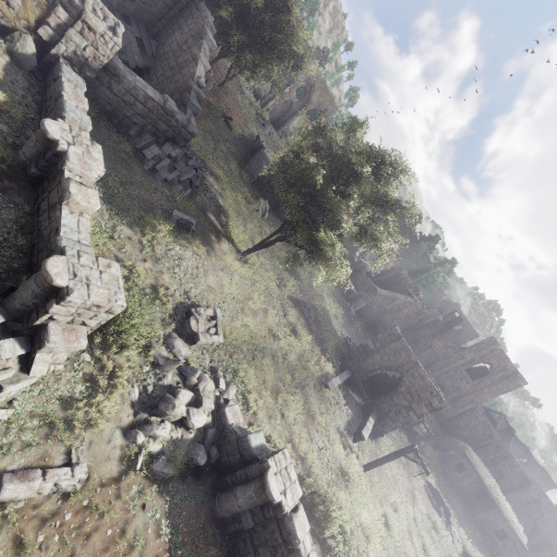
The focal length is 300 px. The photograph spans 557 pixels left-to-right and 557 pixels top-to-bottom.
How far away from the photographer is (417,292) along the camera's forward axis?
139 ft

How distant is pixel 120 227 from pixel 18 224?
3.13m

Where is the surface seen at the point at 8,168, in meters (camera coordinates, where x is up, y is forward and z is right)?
(2.97, 7.95, -7.27)

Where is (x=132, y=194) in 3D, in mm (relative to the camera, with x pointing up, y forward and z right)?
(3384, 11820, -5852)

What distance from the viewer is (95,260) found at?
6.79 metres

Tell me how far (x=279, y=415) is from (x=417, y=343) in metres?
32.2

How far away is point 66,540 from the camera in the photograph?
18.3 feet

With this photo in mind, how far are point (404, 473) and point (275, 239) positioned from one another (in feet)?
70.4

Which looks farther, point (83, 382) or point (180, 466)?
point (180, 466)

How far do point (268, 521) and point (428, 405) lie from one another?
16.0 metres

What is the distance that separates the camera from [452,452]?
29.2m

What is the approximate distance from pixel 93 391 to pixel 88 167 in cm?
597

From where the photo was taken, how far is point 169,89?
1560 cm

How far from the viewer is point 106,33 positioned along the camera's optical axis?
1017 centimetres

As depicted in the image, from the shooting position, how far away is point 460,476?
1130 inches

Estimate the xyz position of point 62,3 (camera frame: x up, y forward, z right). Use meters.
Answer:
(8.98, 9.46, -7.04)

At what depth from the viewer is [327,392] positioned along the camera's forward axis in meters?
16.7

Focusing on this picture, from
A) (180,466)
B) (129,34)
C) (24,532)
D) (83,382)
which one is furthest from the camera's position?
(129,34)

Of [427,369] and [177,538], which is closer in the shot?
[177,538]

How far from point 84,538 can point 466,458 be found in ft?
112

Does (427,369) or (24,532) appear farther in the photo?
(427,369)

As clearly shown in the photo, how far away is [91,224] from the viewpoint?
8.55 meters

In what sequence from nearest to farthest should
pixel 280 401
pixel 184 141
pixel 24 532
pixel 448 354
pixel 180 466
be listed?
1. pixel 24 532
2. pixel 180 466
3. pixel 280 401
4. pixel 184 141
5. pixel 448 354
